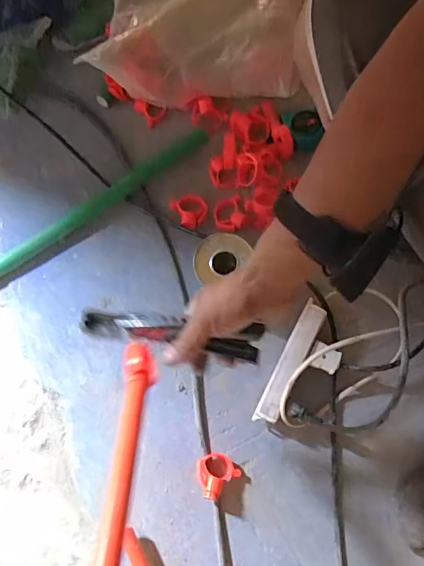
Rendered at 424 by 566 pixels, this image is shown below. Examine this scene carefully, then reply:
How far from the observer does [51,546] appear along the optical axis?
2.055ft

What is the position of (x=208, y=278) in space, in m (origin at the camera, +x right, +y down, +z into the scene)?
(-0.005, -0.005, 0.573)

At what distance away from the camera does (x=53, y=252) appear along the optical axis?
2.278 feet

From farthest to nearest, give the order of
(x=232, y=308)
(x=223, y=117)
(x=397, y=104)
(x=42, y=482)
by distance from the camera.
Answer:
(x=223, y=117) → (x=42, y=482) → (x=232, y=308) → (x=397, y=104)

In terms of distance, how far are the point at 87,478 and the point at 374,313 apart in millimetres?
475

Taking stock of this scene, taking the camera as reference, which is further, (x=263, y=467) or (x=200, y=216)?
(x=200, y=216)

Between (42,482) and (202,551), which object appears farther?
(42,482)

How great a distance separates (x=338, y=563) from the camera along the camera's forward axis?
0.57 m

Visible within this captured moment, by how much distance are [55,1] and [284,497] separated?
2.784ft

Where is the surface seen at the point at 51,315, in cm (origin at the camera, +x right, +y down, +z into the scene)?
(-24.8, 5.1, 68.0)

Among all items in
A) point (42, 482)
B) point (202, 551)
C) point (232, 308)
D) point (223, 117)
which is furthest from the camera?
point (223, 117)

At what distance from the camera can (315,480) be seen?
0.60 m

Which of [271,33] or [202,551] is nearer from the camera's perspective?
[202,551]

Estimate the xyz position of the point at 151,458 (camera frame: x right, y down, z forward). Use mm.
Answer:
(-86, 250, 614)

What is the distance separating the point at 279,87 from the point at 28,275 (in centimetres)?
48.3

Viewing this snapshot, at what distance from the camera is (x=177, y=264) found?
69.8 cm

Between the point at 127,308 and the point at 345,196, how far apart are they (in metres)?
0.44

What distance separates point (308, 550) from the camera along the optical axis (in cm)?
57.3

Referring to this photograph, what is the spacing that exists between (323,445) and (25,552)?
461 mm

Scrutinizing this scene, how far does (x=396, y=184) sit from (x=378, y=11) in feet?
0.72

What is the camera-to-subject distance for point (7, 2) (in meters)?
0.72

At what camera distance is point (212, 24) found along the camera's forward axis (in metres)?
0.78

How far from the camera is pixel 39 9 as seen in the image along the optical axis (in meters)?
0.73
